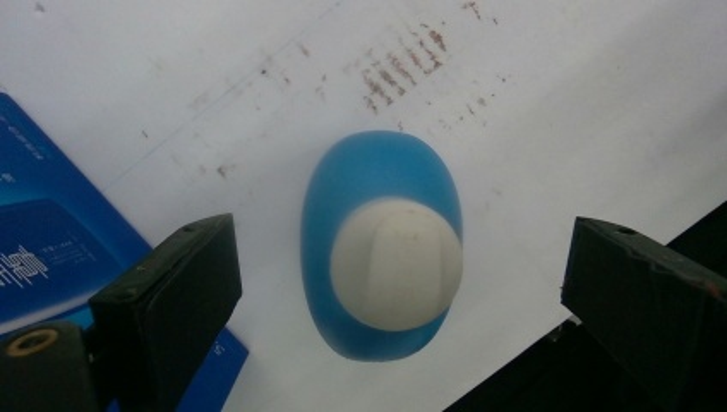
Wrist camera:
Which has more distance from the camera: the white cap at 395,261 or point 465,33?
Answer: point 465,33
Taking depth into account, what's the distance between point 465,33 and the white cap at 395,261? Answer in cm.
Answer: approx. 23.8 cm
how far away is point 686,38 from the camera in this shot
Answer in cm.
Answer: approx. 27.7 cm
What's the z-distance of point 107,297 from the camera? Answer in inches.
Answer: approx. 2.4 in
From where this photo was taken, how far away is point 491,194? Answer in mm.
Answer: approx. 284 mm
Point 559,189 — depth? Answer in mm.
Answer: approx. 287 mm
